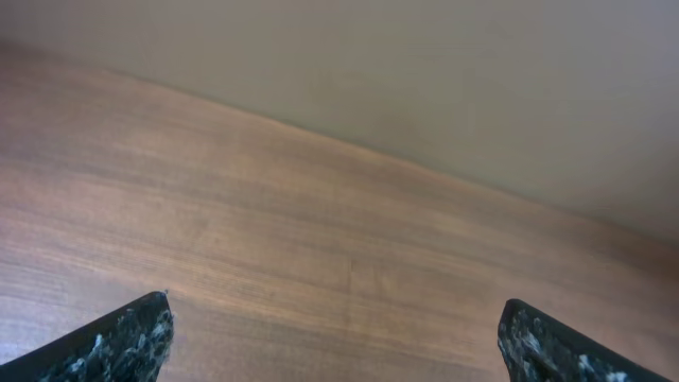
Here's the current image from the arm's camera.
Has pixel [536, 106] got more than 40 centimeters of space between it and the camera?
Yes.
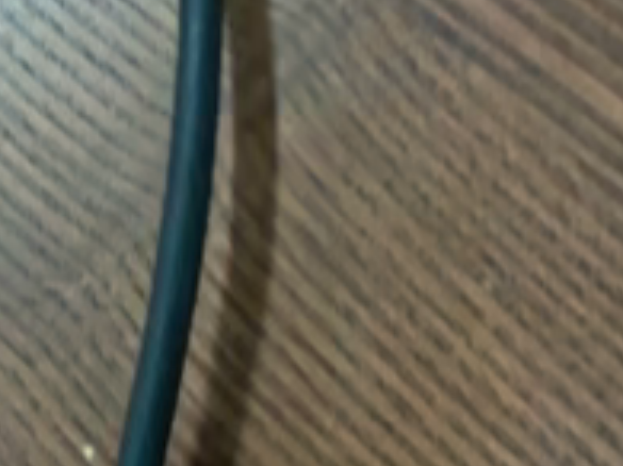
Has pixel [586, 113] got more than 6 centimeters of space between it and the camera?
Yes.
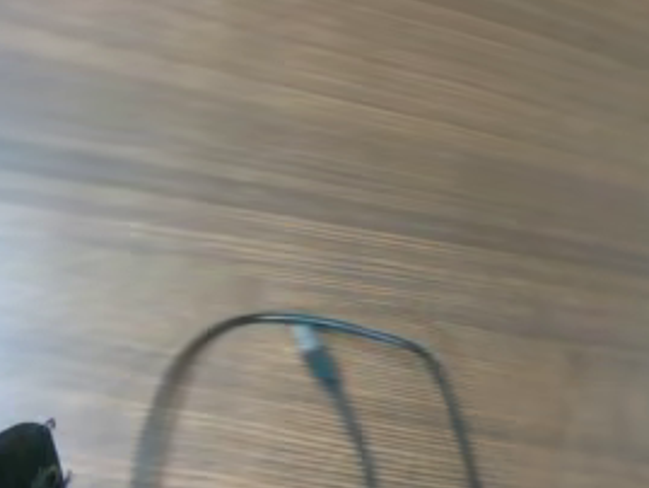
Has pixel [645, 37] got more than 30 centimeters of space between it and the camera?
Yes.
